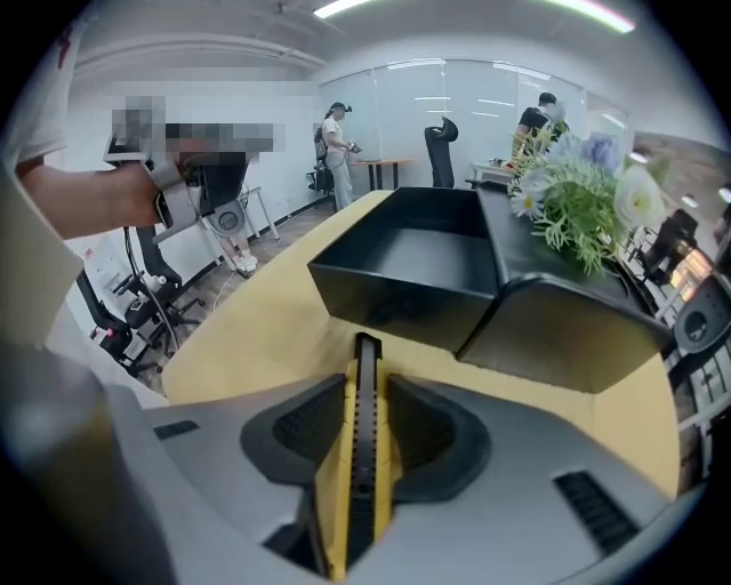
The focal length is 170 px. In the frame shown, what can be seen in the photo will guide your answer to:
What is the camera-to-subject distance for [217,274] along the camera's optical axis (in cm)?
172.0

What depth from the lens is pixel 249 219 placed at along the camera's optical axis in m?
2.180

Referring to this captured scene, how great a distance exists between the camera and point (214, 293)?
1472 millimetres

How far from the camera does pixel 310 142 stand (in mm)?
2573

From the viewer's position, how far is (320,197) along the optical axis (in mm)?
3354

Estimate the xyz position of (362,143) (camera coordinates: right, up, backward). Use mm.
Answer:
(-43, 2559, -2464)

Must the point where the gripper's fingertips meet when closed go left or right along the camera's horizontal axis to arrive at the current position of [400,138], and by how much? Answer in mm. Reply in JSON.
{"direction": "right", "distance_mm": 569}

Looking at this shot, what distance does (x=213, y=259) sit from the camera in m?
1.817

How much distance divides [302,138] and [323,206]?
1.345m

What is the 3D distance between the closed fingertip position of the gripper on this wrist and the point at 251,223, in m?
2.941

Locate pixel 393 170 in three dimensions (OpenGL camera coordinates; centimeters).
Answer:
(43.1, 182.0, -229.9)

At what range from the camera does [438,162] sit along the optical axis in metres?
0.972

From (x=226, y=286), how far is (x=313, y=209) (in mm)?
2199

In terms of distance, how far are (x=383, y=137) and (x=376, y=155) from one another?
1.098ft

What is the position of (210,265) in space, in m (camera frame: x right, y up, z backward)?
(-2.022, 0.325, -1.803)

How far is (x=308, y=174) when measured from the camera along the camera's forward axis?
285.3 centimetres

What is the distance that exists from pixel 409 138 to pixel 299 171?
6.495 ft

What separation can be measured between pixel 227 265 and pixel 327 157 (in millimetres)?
1866

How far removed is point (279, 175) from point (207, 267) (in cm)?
183.8

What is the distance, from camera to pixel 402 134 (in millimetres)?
2135
